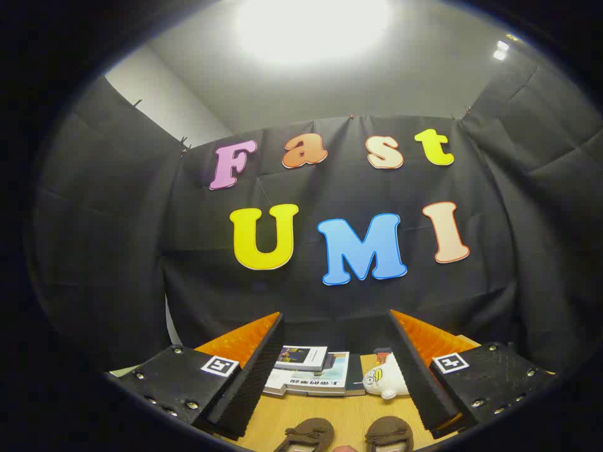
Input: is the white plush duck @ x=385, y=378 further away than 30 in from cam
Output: No
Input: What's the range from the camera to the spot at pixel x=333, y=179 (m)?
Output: ~0.937 m
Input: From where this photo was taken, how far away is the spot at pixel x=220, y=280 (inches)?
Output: ~34.9 in
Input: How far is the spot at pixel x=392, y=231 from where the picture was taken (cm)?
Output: ~79.6 cm
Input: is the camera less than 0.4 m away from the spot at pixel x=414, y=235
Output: No
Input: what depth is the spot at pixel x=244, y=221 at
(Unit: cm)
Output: ~95.4 cm
